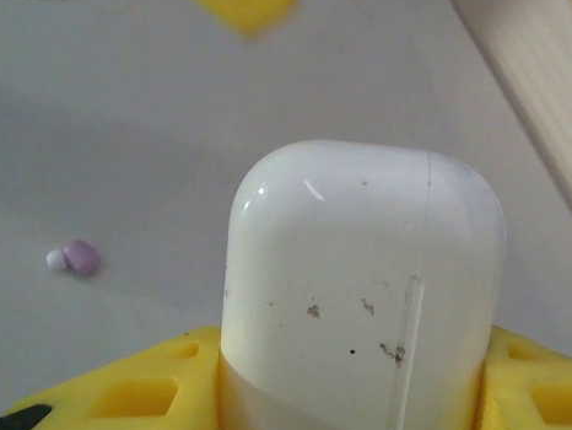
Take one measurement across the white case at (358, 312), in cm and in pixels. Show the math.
Actual span ~ 4.1 cm
Opposite edges: (224, 301), (490, 324)
Span in pixels = sqrt((490 - 224)**2 + (324 - 301)**2) = 267 px
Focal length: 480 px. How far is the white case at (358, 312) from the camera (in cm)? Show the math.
Depth = focal length * actual span / span in pixels = 480 * 4.1 / 267 = 7.4 cm
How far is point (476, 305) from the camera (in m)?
0.071
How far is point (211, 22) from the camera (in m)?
0.450
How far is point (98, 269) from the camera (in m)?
0.286
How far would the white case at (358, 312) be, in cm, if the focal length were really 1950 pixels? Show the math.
Depth = focal length * actual span / span in pixels = 1950 * 4.1 / 267 = 29.9 cm
